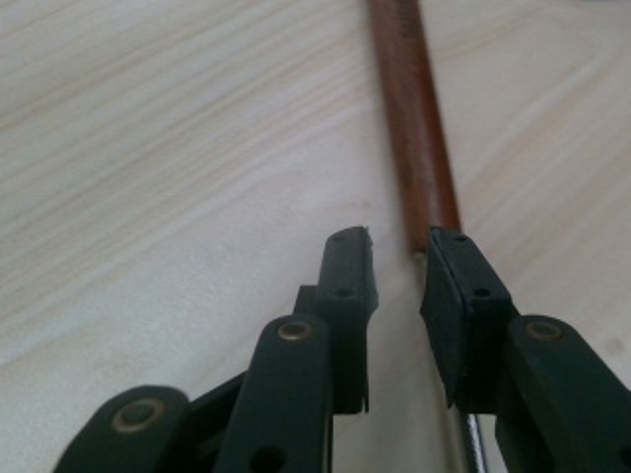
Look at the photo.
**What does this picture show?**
It shows a black gripper above a light wood-grain surface where an object with a brown wooden handle and a metal shaft is lying.

**From this vantage point, how far off is pixel (375, 450)?**
0.122 metres

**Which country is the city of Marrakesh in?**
Marrakesh is in Morocco.

**Looking at this photo, what's the depth of pixel (150, 196)?**
0.135 metres

**Let me check the distance from the point near (417, 119) to pixel (407, 399).**
0.085 metres

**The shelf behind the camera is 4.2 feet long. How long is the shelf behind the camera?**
4.2 feet

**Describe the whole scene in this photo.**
A black two-fingered gripper reaches in from the bottom of the view over a pale surface with a wood grain. A utensil or tool with a reddish-brown wooden handle and a thin metal shaft lies on the surface, partly hidden behind the right finger. The image is somewhat blurry.

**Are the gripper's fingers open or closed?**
Open, with a gap between them

**How far from the camera would you say the point near (417, 119) is?**
0.130 metres

